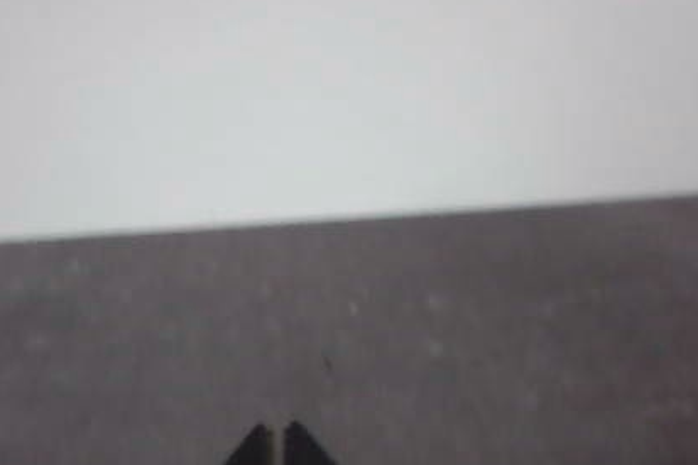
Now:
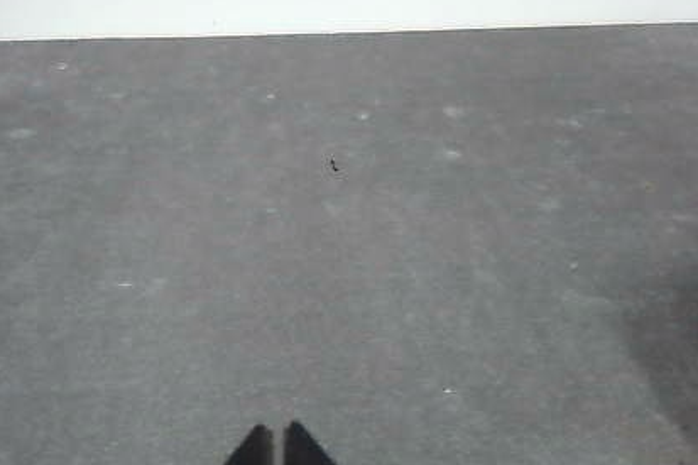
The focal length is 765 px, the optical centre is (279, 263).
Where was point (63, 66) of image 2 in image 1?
[74, 266]
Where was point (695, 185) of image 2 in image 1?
[661, 375]
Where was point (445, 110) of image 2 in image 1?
[428, 301]
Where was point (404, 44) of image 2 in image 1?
[388, 231]
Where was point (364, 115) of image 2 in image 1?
[353, 309]
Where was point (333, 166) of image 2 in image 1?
[327, 365]
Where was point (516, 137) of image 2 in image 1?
[494, 328]
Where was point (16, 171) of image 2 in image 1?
[33, 382]
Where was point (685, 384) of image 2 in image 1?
out of view
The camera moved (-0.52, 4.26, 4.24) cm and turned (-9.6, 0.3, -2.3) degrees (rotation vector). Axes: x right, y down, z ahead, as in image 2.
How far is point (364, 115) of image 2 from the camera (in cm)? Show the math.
Match in image 1: (353, 309)
Lens distortion: small
Corrected for the turn = (353, 309) rotated by (9.6, -0.3, 2.3) degrees = (350, 183)
Shift in y = 183 − 115 = 68 px
Pixels from centre = 183 − 263 = -80 px
Depth = (focal length × move down − pixels from centre × move ahead) ÷ shift = (765 × 4.26 − (-80) × 4.24) ÷ 68 = (3258.9 − (-339.2)) ÷ 68 = 3598.1 ÷ 68 = 52.9 cm
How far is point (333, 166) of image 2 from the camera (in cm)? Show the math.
Match in image 1: (327, 365)
Lens distortion: small
Corrected for the turn = (327, 365) rotated by (9.6, -0.3, 2.3) degrees = (321, 238)
Shift in y = 238 − 166 = 72 px
Pixels from centre = 238 − 263 = -25 px
Depth = (focal length × move down − pixels from centre × move ahead) ÷ shift = (765 × 4.26 − (-25) × 4.24) ÷ 72 = (3258.9 − (-106)) ÷ 72 = 3364.9 ÷ 72 = 46.7 cm
